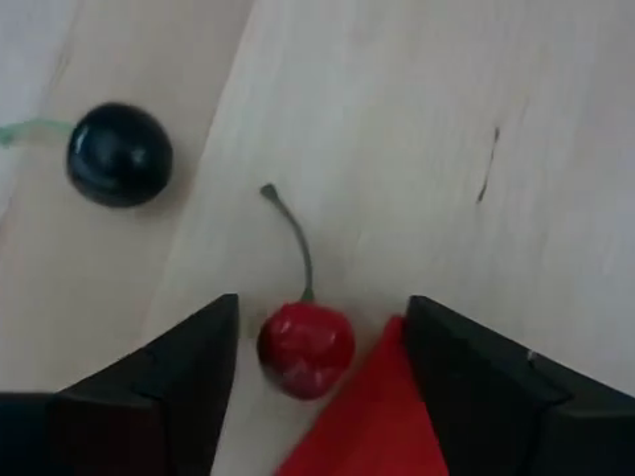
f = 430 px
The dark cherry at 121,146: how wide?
It measures about 0.021 meters.
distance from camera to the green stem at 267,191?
It's roughly 0.109 meters from the lens.
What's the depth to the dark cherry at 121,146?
Close to 0.090 meters.
